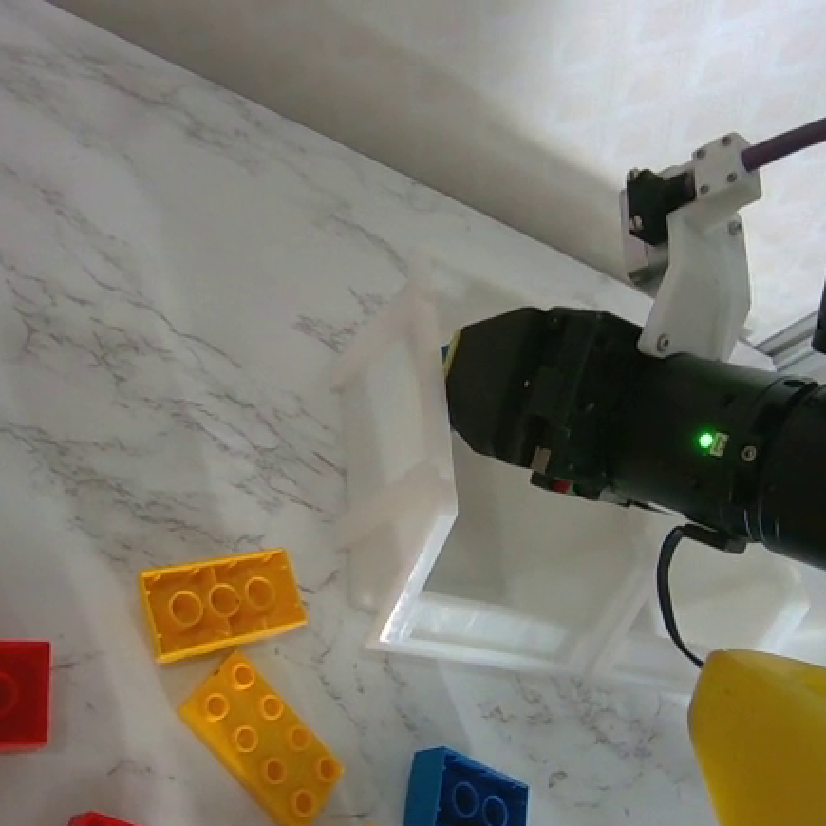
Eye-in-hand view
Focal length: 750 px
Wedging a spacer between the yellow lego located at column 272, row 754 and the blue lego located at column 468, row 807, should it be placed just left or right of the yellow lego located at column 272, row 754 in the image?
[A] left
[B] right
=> [B] right
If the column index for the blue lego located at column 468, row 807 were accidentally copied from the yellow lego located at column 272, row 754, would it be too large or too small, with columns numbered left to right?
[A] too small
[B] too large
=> [A] too small
